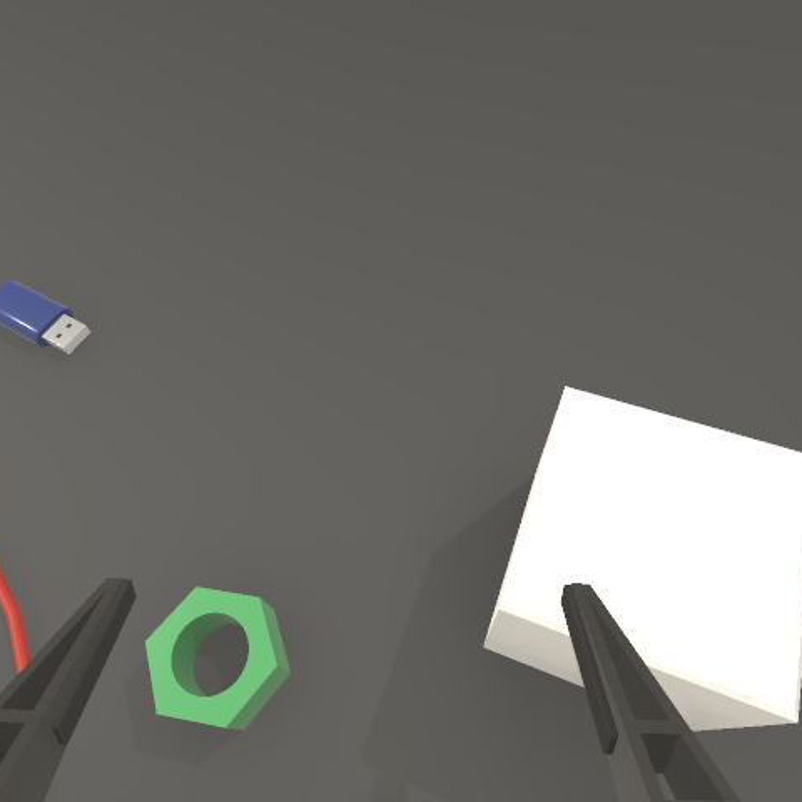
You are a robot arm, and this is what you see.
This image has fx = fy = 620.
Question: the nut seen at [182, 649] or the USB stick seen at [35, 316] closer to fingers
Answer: closer: the nut

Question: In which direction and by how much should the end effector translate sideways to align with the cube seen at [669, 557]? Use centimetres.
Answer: It's 6.6 cm right.

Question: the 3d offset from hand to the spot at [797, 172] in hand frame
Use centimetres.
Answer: To get to the spot at [797, 172]: 17.2 cm right, 4.3 cm up and 18.5 cm forward.

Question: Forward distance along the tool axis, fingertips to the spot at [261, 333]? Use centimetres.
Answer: I'd say 13.0 cm.

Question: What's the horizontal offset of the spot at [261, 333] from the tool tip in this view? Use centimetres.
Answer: Just about 4.2 cm left.

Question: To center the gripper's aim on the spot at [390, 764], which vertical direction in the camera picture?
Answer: Down, in the camera frame.

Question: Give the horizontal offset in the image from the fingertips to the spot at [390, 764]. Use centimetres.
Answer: About 0.9 cm right, I think.

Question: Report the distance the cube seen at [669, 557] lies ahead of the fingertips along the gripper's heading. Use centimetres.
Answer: That'd be 1.1 cm.

